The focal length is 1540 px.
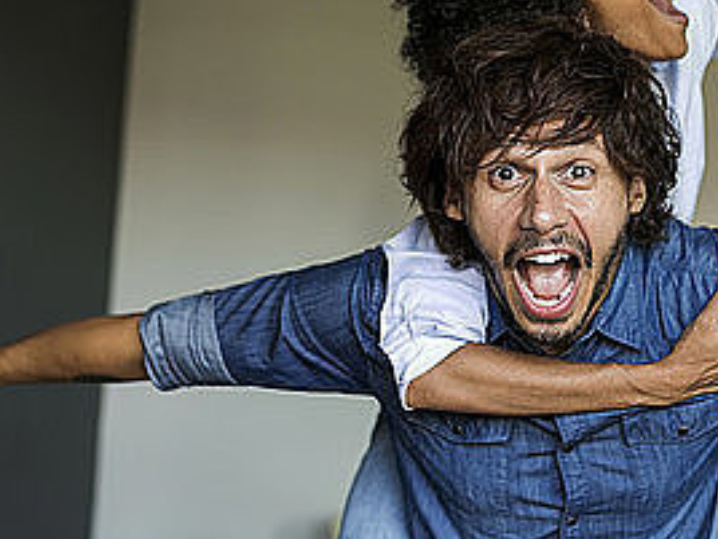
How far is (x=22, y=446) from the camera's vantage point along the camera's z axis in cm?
462

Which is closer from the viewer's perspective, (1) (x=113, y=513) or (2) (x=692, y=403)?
(2) (x=692, y=403)

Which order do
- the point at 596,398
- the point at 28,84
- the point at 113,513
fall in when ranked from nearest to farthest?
the point at 596,398 < the point at 28,84 < the point at 113,513

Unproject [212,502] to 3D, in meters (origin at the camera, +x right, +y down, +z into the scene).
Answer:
(-0.49, 0.79, 5.29)

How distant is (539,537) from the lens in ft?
5.19

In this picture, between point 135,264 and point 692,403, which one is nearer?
point 692,403

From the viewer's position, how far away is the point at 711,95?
17.2ft

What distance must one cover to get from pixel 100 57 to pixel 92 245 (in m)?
0.62

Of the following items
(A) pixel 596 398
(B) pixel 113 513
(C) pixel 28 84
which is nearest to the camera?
(A) pixel 596 398

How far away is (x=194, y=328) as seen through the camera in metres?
1.67

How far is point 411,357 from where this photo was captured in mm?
1510

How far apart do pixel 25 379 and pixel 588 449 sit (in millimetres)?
655

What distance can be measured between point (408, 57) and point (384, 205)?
11.4 ft

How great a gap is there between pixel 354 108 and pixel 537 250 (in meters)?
3.90

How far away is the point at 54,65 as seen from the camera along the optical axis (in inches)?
185

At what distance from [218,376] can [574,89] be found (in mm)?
498

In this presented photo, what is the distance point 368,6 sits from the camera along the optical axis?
17.5 feet

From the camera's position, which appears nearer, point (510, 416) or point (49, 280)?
point (510, 416)

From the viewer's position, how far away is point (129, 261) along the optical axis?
538 cm

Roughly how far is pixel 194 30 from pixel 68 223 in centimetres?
90

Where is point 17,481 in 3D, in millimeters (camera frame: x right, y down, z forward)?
(-989, 615, 4602)

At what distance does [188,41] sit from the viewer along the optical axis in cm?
540

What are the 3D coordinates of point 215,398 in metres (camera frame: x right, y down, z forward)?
(-0.48, 0.44, 5.31)
